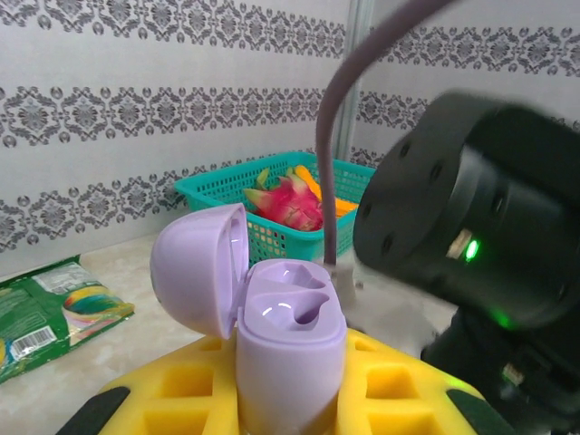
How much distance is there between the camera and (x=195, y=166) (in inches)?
24.88

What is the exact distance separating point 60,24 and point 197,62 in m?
0.194

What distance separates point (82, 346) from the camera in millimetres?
372

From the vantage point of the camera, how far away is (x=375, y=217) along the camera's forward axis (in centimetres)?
13.3

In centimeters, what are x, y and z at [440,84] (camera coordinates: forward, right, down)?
(70.9, 31.4, -27.2)

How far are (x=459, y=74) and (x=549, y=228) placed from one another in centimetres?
69.3

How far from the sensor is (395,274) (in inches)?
4.35

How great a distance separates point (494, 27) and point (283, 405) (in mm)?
772

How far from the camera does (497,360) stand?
0.146 m

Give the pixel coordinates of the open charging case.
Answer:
[290,331]

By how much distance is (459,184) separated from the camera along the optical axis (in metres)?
0.097

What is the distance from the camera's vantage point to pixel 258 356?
6.0cm

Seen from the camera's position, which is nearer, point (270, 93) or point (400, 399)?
point (400, 399)

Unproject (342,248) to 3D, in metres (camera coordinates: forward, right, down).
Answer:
(0.569, 0.093, 0.045)

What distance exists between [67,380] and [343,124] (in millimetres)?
746

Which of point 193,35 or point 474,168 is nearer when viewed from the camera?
point 474,168

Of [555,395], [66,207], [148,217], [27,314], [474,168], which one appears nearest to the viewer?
[474,168]

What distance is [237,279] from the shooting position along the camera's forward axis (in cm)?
8.0
